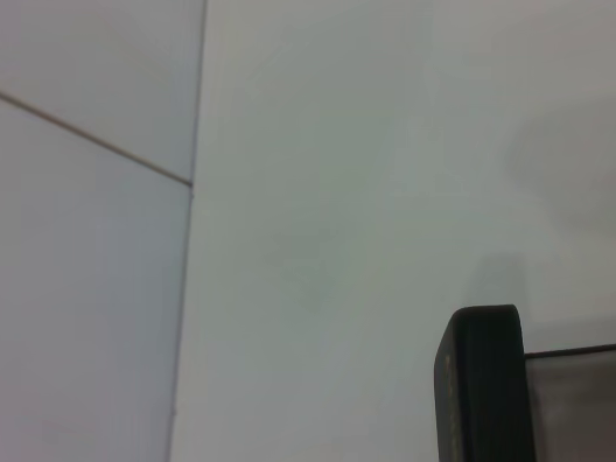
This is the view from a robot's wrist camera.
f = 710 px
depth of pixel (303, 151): 40.7 centimetres
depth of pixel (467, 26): 35.7 centimetres
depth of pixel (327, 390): 34.1 centimetres
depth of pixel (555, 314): 27.8 centimetres
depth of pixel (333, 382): 34.0 centimetres
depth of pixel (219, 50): 49.1 centimetres
